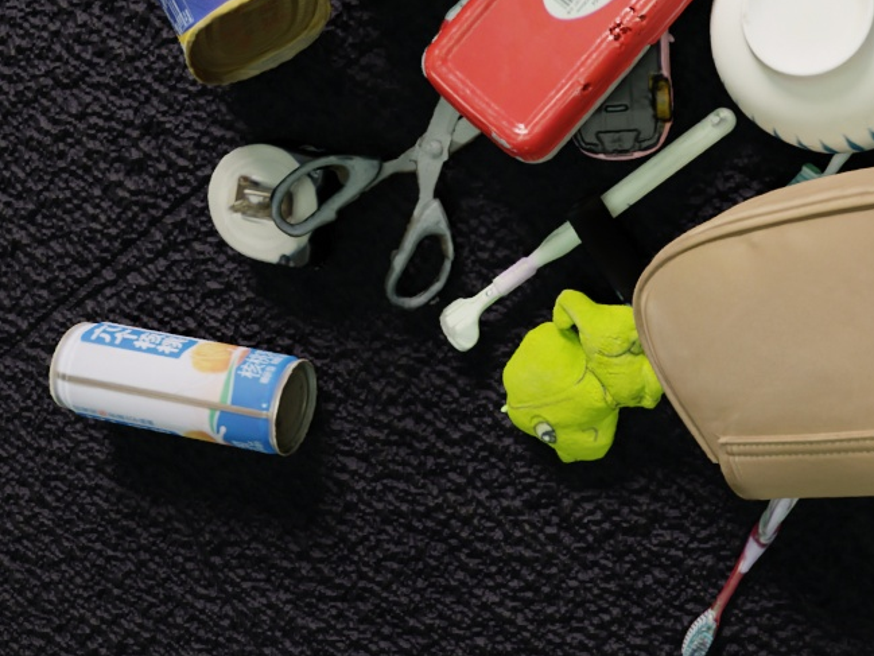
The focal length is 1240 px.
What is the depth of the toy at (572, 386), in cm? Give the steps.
Edge pixels: (629, 305), (523, 432)
Real size ≈ 8.5 cm
Size in pixels = sqrt((629 - 523)^2 + (432 - 305)^2) = 165 px
Distance = focal length * real size / size in pixels = 1240 * 8.5 / 165 = 63.9 cm
